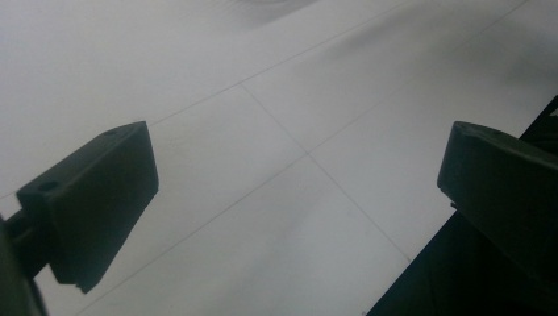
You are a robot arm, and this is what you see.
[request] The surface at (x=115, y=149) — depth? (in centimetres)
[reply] 6.9 centimetres
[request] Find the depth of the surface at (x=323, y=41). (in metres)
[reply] 0.306 metres
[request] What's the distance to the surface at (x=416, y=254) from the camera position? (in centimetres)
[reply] 20.0 centimetres
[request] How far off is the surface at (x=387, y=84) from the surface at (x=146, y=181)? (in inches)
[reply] 10.4 inches
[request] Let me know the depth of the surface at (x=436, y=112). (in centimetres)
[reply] 27.4 centimetres
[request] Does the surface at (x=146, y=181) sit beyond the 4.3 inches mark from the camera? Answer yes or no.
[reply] no
